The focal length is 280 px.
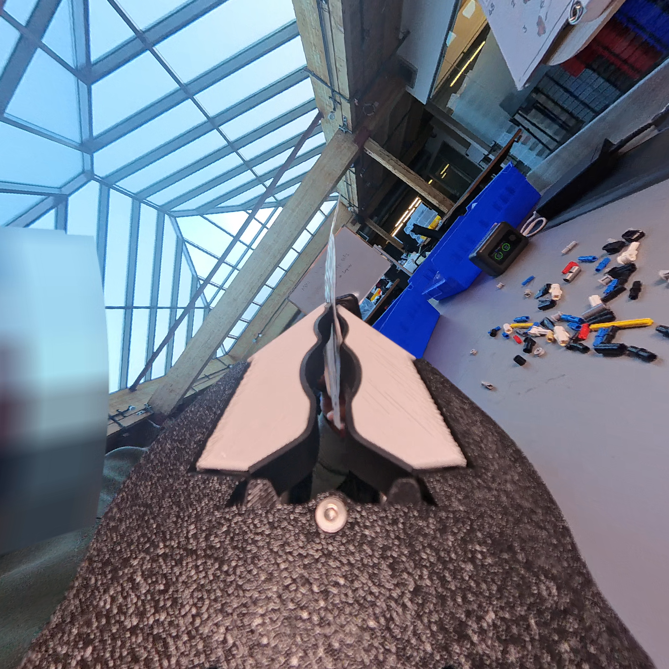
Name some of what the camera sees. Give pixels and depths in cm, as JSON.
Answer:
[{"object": "thin printed sheet", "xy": [333, 253], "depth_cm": 15.6}, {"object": "yellow rod", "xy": [621, 323], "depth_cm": 19.4}]

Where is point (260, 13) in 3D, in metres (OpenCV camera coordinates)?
(-1.014, -4.421, 3.861)

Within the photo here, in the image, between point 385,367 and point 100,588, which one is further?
point 385,367

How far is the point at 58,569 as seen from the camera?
0.736ft

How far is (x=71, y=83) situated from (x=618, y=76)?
668.8 centimetres

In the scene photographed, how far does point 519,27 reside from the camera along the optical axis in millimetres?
286

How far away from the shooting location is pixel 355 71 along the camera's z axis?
425.9 cm

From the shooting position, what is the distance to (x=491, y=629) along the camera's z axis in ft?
0.13

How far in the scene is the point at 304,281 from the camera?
2723 mm

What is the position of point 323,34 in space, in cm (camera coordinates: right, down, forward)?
(-15.1, -400.9, 375.3)

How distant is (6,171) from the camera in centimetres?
355.6

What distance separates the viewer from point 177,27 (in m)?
3.49

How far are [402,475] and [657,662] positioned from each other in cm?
12.2

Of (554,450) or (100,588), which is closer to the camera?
(100,588)

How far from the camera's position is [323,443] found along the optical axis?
14.52 inches

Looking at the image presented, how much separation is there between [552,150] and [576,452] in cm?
642.9

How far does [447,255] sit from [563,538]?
2.039 ft

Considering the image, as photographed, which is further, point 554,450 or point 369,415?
point 554,450
